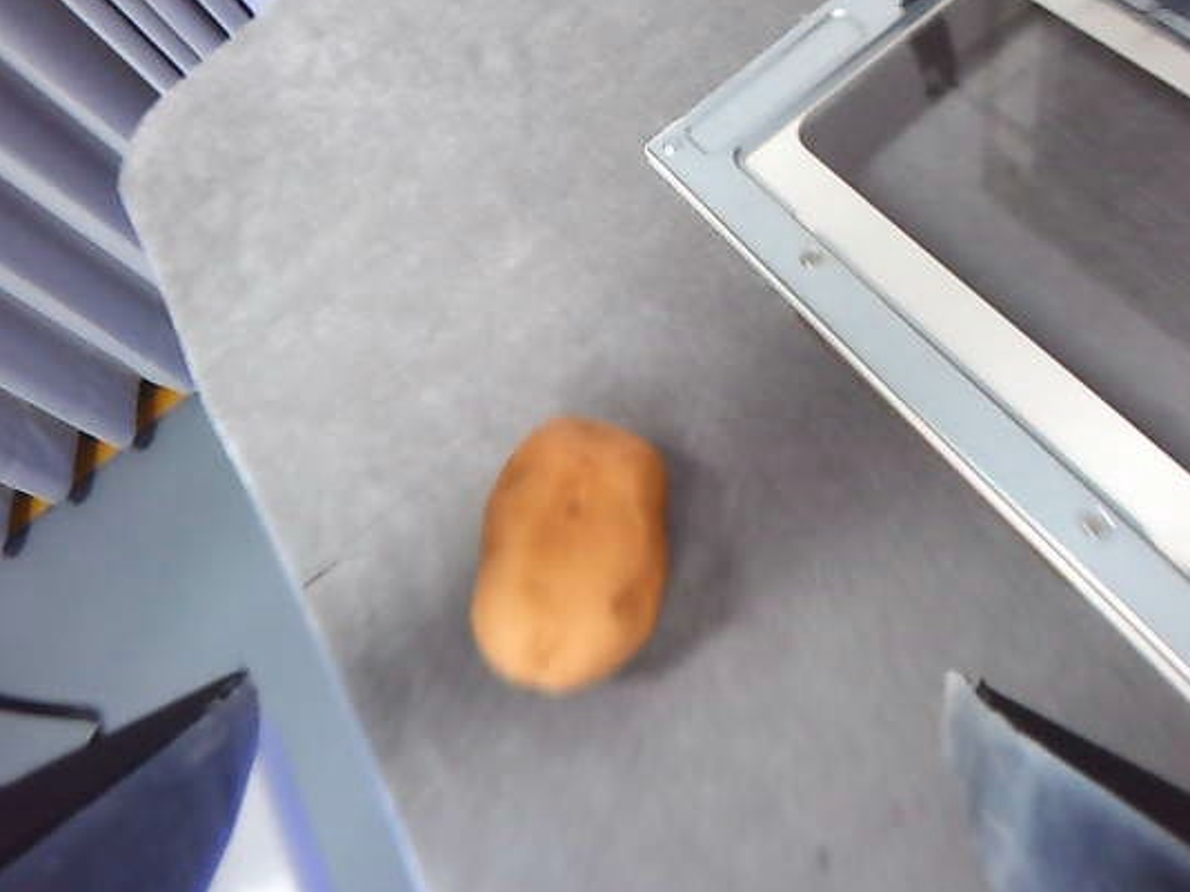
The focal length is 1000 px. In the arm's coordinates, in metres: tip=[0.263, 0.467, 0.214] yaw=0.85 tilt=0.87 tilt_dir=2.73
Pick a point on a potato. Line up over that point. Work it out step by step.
Potato: pixel (570, 583)
Going straight down, the gripper lands at: (831, 857)
Error right in the picture ≈ -0.065 m
Error up in the picture ≈ 0.075 m
Picture right, in the arm's axes = (cos(yaw), sin(yaw)) = (cos(0.85), sin(0.85)) = (0.660, 0.751)
Picture up, in the arm's axes = (-sin(yaw), cos(yaw)) = (-0.751, 0.660)
Move = error right × picture right + error up × picture up = -0.065 × (0.660, 0.751) + 0.075 × (-0.751, 0.660) = (-0.099, 0.001) m
Target = tip + move = (0.263, 0.467) + (-0.099, 0.001) = (0.164, 0.468) m
Length of the move = √((-0.099)² + 0.001²) = 0.099 m
Lined up before the move (within 0.02 m)? 0.099 ≥ 0.02, so no
